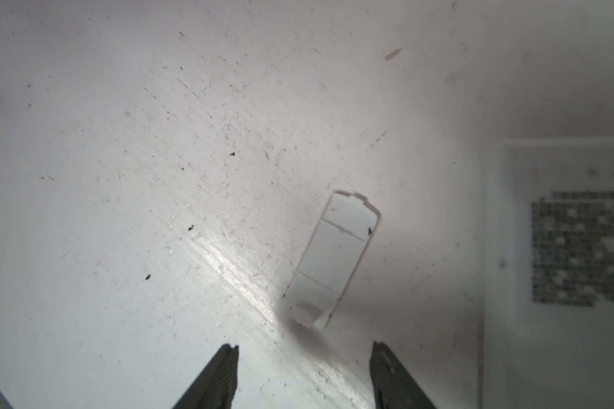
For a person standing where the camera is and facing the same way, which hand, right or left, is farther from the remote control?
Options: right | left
left
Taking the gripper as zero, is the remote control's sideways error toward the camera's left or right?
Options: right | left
right
